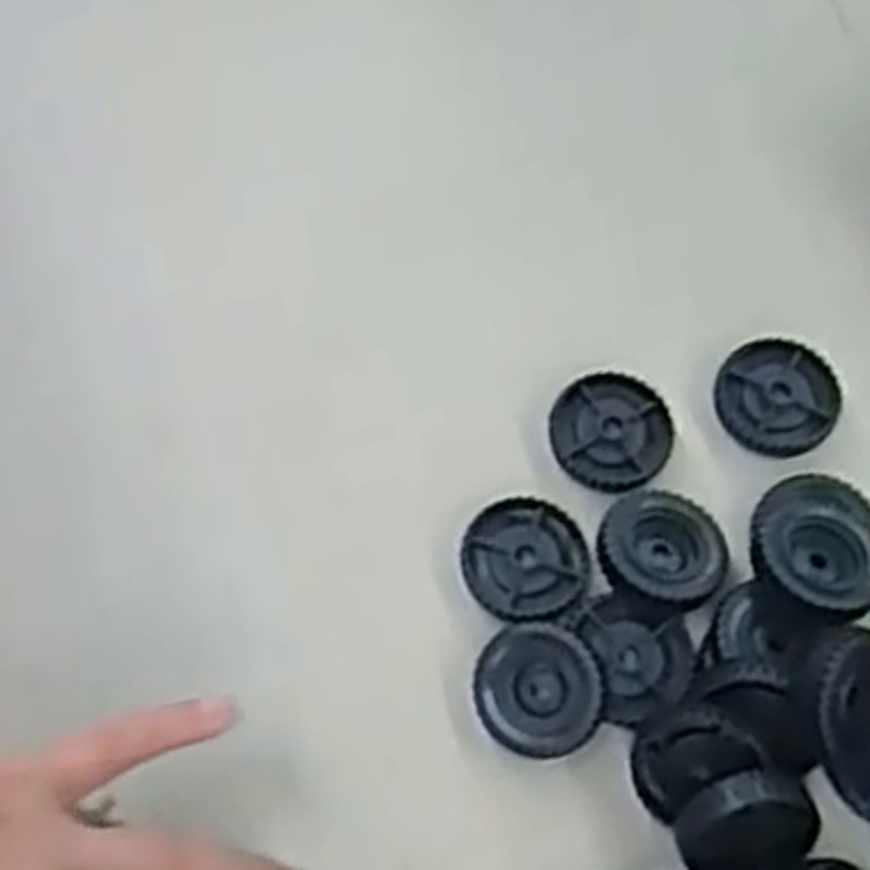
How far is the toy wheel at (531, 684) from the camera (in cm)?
48.7
